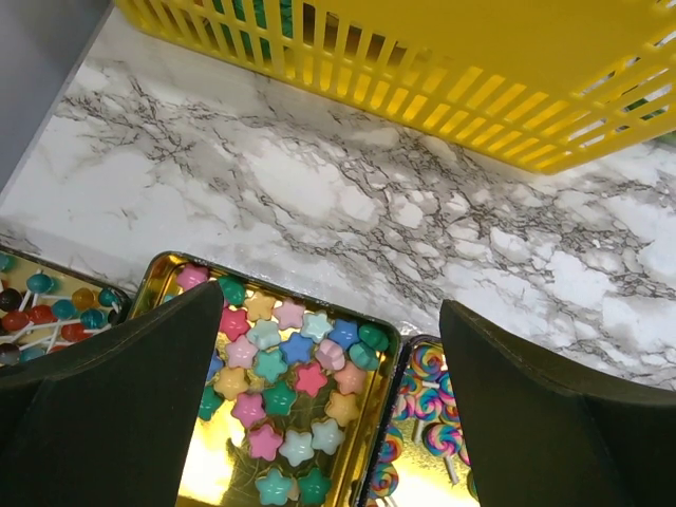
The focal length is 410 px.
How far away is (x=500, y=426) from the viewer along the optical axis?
3.53 inches

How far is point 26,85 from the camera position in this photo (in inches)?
12.50

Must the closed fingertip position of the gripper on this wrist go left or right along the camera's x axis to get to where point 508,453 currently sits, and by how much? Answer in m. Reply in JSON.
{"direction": "right", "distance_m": 0.041}

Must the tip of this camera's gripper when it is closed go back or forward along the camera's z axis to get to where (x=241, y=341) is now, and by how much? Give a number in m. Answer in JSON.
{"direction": "forward", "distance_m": 0.143}

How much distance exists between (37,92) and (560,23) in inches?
14.68

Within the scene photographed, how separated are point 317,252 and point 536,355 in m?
0.25

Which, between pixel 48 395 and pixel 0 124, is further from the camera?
pixel 0 124

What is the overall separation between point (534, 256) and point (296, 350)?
218 mm

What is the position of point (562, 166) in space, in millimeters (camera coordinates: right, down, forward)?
(180, -75, 334)

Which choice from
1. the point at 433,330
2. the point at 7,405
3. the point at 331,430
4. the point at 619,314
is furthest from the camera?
the point at 619,314

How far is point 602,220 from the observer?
14.51 inches

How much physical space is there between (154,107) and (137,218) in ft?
0.31

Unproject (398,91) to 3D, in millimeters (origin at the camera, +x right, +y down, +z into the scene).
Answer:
(45, -130, 320)

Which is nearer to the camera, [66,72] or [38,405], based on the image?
[38,405]

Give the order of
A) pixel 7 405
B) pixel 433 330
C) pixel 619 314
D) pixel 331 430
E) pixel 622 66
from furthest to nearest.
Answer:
pixel 619 314 > pixel 433 330 > pixel 331 430 > pixel 622 66 > pixel 7 405

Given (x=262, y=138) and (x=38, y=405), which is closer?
(x=38, y=405)

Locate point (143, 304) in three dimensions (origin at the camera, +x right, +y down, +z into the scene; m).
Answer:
(-0.126, 0.029, 0.262)

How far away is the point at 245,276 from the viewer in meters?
0.28

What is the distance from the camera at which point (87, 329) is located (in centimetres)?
28.0

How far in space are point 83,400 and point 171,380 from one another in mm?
38

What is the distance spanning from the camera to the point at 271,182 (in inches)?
13.13

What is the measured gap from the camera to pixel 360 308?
0.33 metres

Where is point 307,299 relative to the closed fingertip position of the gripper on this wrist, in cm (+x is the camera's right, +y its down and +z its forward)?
(-1.6, 0.9, 13.3)

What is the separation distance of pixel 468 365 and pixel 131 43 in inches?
14.56

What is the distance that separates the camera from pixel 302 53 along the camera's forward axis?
0.973 feet

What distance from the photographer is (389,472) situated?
293 millimetres

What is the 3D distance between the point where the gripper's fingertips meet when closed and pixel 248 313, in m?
0.16
